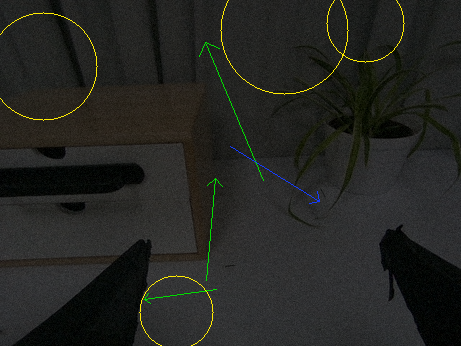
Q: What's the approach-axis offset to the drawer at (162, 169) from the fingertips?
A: 9.1 in
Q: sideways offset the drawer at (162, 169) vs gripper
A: left 3.6 in
